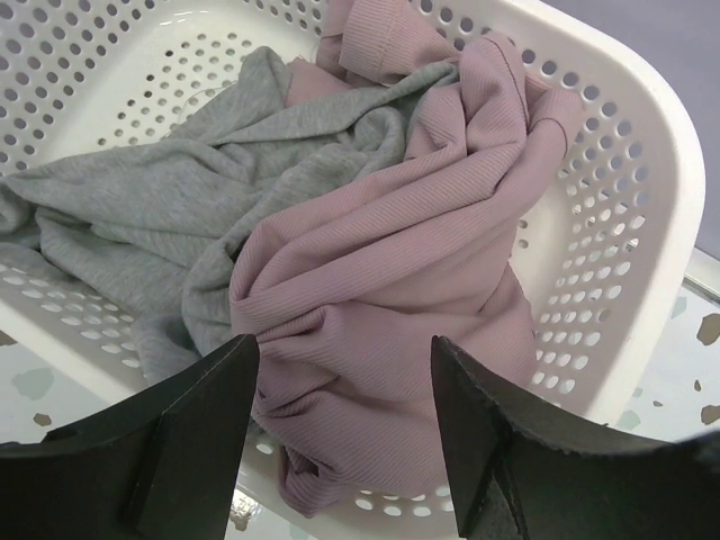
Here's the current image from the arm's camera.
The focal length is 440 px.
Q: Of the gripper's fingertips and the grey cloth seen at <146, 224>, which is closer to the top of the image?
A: The grey cloth seen at <146, 224> is closer to the top edge than the gripper's fingertips.
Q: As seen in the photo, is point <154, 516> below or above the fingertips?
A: In the photo, point <154, 516> is below the fingertips.
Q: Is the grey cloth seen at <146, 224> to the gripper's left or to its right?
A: For the grey cloth seen at <146, 224>, it's left.
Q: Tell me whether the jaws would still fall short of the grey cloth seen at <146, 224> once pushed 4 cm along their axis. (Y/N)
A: Y.
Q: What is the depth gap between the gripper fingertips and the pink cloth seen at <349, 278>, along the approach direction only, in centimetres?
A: Close to 3.3 cm.
